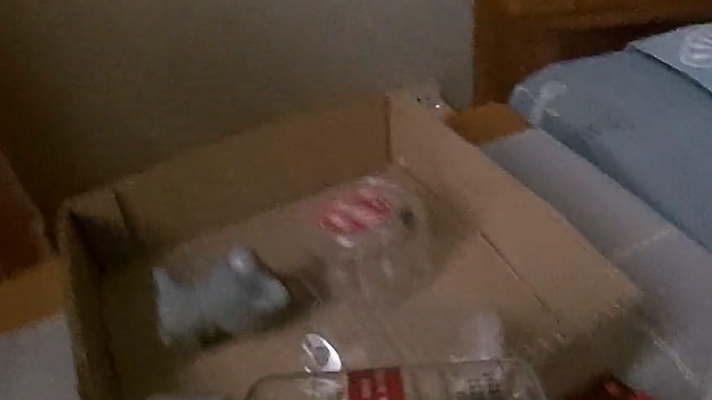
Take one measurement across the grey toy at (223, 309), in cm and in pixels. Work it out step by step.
Actual size ~ 3.9 cm
Edges: (213, 267), (230, 336)
Apparent size = sqrt((230 - 213)**2 + (336 - 267)**2) = 71 px
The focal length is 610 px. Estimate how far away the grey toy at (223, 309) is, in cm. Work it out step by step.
Distance from the camera = focal length * actual size / apparent size = 610 * 3.9 / 71 = 33.5 cm
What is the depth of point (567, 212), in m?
0.430
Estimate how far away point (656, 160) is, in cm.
63.5
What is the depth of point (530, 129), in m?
0.515
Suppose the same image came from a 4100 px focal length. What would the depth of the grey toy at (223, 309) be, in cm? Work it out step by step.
Distance from the camera = focal length * actual size / apparent size = 4100 * 3.9 / 71 = 225.2 cm
